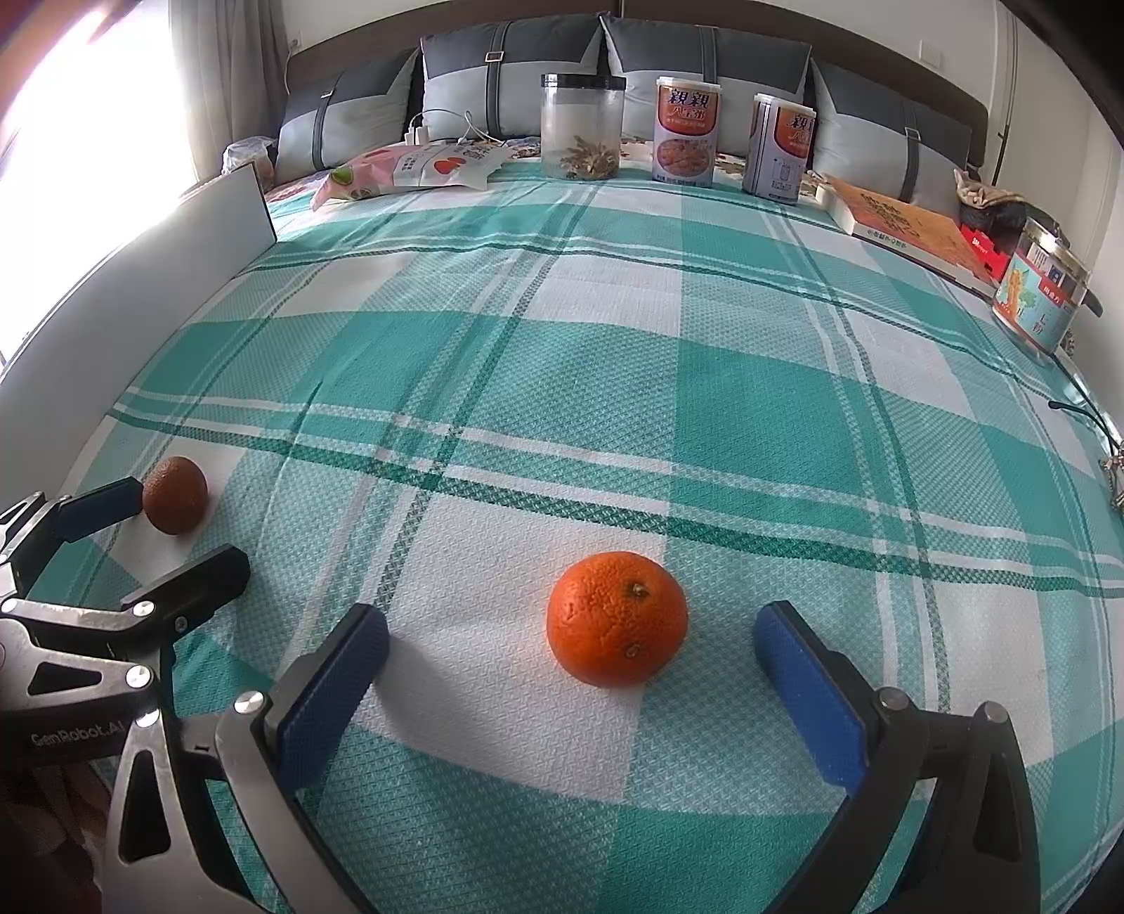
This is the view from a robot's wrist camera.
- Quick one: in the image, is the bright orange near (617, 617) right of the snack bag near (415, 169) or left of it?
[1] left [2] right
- 2
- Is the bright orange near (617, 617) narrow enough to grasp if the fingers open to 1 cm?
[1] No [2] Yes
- 1
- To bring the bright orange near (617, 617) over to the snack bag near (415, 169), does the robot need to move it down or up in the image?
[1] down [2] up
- 2
